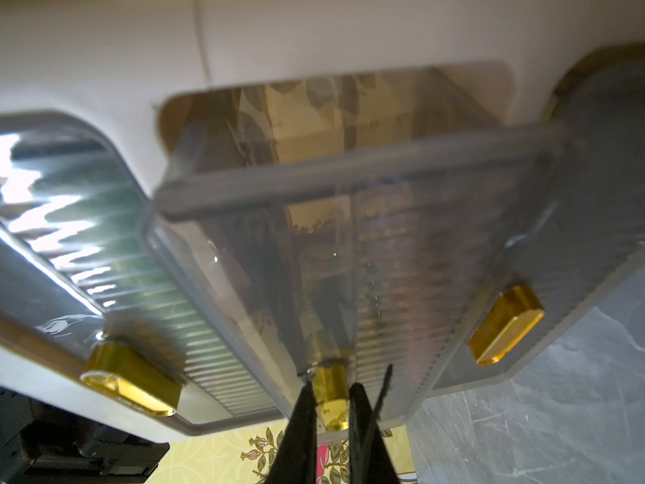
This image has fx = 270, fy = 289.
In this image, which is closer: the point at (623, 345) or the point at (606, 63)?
The point at (606, 63)
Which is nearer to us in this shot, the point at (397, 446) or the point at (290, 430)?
The point at (290, 430)
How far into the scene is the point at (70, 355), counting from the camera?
93 mm
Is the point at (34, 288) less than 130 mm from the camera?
Yes
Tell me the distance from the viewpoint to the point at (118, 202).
54 mm
